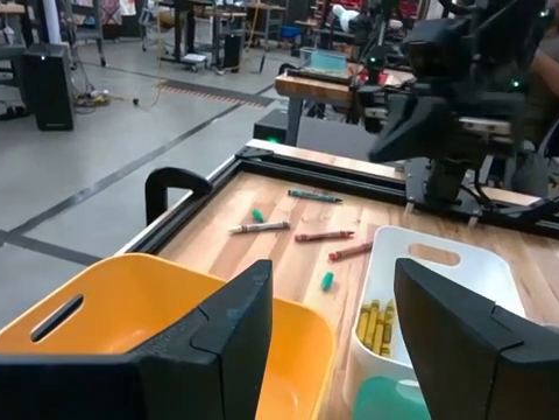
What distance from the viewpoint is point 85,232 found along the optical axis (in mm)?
1956

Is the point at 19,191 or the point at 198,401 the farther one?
the point at 19,191

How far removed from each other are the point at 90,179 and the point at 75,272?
991 mm

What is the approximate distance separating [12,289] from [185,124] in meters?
2.389

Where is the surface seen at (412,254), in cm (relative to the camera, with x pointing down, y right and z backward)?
(5.1, 15.2, -42.1)

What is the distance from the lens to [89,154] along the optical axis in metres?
2.825

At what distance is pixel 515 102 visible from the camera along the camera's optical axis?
29.5cm

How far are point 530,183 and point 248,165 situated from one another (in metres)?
1.483

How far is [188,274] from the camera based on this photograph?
31.7 cm

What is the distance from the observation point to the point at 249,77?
552.3 cm

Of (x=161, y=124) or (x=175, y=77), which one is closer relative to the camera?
(x=161, y=124)

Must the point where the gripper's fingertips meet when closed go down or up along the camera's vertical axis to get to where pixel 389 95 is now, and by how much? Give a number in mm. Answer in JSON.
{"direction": "up", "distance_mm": 139}

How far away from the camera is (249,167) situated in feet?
2.313

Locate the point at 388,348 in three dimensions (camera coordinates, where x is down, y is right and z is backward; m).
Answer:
(0.133, 0.105, -0.355)

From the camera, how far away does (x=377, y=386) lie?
258mm

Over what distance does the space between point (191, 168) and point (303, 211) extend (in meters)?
2.298

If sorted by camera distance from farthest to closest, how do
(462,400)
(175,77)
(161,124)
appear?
(175,77) → (161,124) → (462,400)

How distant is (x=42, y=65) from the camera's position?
9.911 ft

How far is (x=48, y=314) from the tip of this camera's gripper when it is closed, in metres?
0.254

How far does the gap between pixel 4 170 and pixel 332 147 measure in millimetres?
2135

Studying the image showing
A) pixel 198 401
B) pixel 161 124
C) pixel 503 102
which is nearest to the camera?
pixel 198 401

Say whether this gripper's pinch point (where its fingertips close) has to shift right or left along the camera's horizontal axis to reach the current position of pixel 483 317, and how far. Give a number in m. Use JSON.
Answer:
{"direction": "right", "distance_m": 0.021}

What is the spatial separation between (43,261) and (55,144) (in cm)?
154.4

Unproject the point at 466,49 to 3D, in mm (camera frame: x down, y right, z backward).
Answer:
(-147, 172, -335)

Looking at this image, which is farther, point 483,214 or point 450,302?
point 483,214

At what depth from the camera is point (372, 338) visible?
0.363m

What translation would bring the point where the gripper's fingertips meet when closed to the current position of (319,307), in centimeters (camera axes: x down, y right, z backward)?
(8.6, 2.8, -30.2)
